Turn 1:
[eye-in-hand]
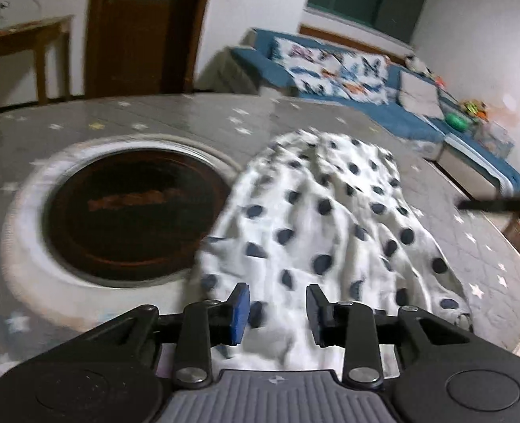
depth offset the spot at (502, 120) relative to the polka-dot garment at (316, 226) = 1.93 m
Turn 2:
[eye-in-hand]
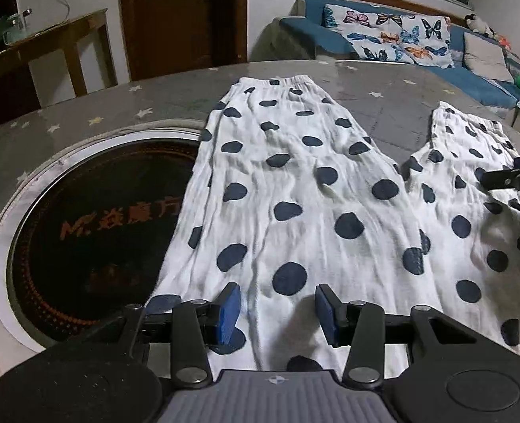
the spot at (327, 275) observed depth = 0.17 m
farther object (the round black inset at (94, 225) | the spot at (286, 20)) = the spot at (286, 20)
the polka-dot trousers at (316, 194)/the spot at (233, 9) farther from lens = the spot at (233, 9)
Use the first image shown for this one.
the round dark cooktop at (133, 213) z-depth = 0.30 m
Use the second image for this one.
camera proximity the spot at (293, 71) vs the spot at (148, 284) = the spot at (148, 284)
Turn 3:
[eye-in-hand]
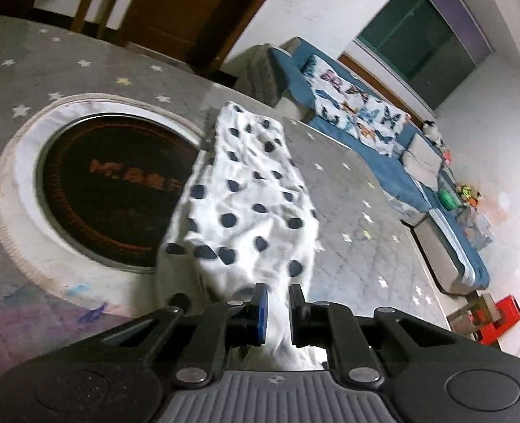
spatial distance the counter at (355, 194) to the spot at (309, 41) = 1.94 m
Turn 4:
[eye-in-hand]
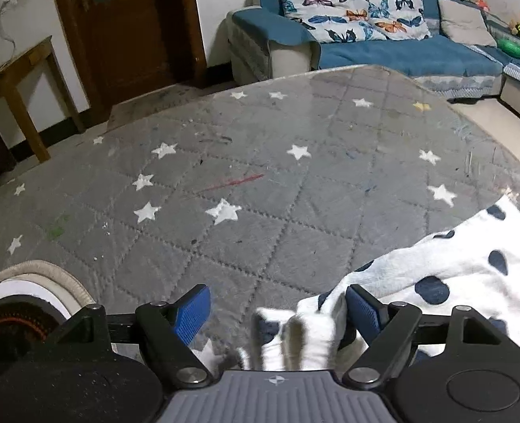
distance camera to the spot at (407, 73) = 1.31 m
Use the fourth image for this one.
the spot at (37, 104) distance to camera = 1.56 m
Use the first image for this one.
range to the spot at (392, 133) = 2.00 m
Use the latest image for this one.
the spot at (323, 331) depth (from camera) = 0.12 m
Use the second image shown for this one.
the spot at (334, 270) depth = 0.18 m
